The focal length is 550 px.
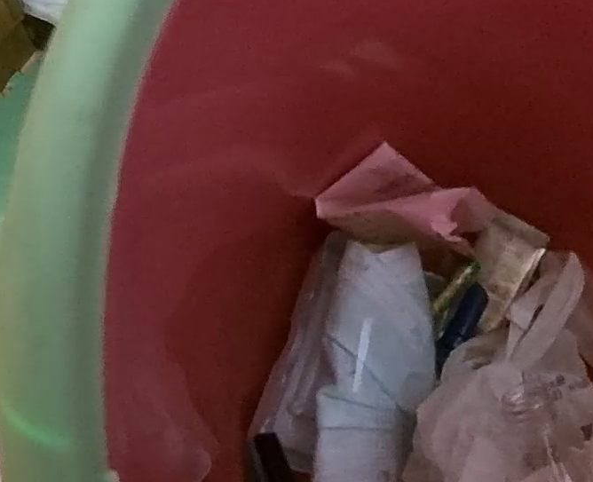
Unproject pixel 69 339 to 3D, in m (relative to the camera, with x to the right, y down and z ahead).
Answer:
(-0.032, 0.014, 0.073)

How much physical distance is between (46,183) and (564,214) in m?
0.244

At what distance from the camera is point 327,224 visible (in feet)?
0.906

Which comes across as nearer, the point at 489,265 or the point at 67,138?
the point at 67,138

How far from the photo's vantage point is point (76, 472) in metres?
0.070

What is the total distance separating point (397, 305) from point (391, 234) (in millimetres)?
35

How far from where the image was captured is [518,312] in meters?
0.243

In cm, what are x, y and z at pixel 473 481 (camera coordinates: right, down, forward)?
(7.9, 9.6, 20.8)

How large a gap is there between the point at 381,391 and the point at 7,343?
20.1 cm

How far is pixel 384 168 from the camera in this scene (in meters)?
0.254

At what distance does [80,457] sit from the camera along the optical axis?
0.071 m

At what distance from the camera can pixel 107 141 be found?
8.3 centimetres

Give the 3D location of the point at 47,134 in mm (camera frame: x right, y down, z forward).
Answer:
(-38, -17, 79)

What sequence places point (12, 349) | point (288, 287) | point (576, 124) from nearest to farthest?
1. point (12, 349)
2. point (576, 124)
3. point (288, 287)

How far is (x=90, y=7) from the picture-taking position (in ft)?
0.277

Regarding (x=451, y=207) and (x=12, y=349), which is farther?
(x=451, y=207)

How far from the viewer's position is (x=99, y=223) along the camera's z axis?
80mm

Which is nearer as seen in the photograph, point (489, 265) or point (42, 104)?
point (42, 104)

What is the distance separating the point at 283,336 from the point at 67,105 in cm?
20.7

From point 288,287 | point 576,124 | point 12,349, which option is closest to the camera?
point 12,349

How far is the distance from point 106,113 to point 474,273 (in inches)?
9.36

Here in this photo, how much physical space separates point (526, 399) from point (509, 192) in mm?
99

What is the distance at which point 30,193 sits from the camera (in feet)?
0.250
